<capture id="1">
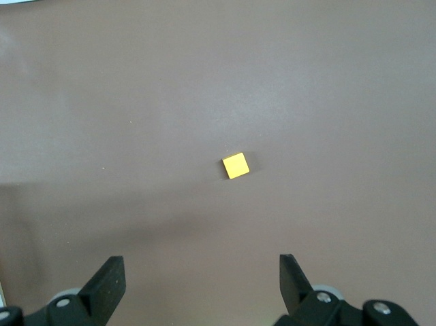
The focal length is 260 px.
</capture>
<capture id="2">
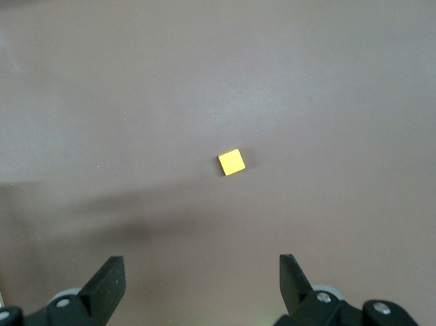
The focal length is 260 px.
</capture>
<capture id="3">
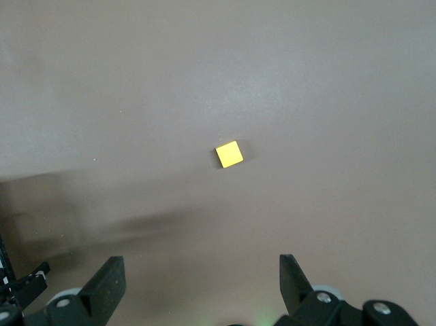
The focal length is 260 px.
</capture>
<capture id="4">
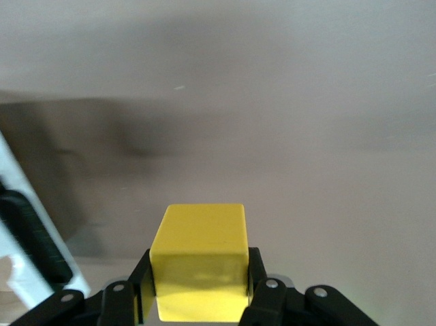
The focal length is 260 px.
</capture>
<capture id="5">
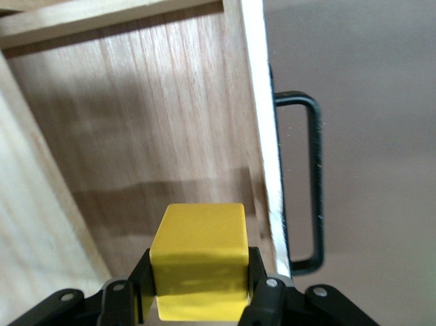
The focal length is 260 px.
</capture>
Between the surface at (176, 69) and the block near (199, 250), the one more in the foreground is the block near (199, 250).
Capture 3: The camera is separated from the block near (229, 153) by 653 mm.
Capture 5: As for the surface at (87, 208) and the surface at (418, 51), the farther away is the surface at (418, 51).
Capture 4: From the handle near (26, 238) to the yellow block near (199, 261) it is 299 mm.
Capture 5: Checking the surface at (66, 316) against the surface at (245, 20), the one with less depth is the surface at (66, 316).
